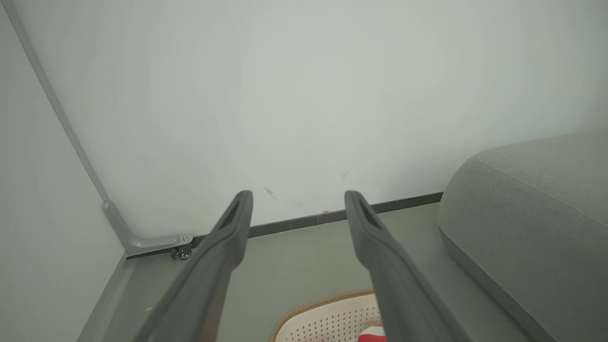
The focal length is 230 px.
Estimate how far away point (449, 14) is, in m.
0.64
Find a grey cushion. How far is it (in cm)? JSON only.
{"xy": [524, 205], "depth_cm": 43.9}
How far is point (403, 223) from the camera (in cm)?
89.2
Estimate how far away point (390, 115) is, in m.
0.76
